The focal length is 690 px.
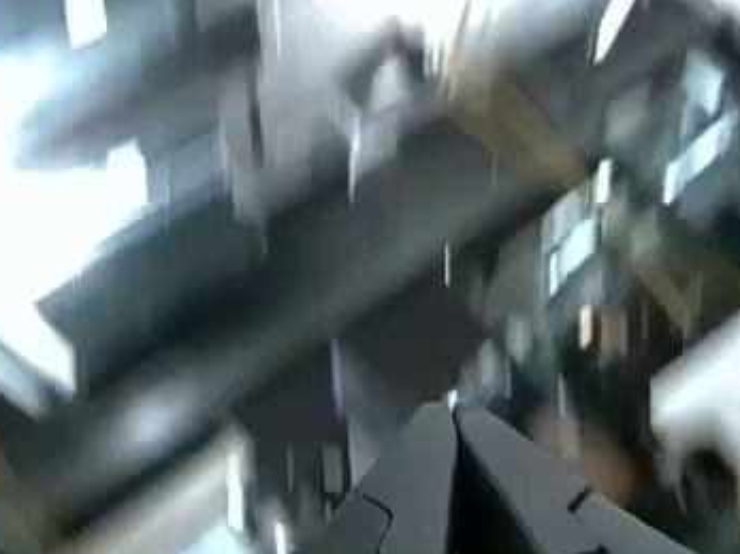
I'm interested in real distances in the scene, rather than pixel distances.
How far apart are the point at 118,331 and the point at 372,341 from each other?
44.99 inches

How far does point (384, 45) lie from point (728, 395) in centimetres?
323.3

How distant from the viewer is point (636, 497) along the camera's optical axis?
8.325ft

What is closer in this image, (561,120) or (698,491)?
(698,491)

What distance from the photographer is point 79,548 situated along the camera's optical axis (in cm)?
301.2

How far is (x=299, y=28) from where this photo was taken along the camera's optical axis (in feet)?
10.977

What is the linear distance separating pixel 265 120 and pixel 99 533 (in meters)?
2.024

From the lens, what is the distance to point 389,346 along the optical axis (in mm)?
3218

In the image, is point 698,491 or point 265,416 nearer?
point 698,491

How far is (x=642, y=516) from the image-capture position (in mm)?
2553

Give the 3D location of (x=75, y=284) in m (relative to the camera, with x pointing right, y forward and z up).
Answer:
(-1.311, 3.142, -0.036)

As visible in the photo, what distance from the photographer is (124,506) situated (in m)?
3.104

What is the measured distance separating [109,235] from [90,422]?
84.9 cm

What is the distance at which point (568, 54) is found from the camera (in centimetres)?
336.1

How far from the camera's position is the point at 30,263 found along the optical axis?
3109 mm

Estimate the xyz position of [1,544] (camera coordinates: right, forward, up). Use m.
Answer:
(-1.443, 2.691, -1.049)

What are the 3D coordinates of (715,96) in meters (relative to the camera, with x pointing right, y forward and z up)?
(1.630, 3.255, 0.847)

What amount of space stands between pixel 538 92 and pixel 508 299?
101.5 centimetres

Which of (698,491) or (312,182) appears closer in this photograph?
(698,491)

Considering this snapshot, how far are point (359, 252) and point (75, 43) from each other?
158.3 cm

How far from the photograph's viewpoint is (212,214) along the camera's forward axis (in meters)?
3.263
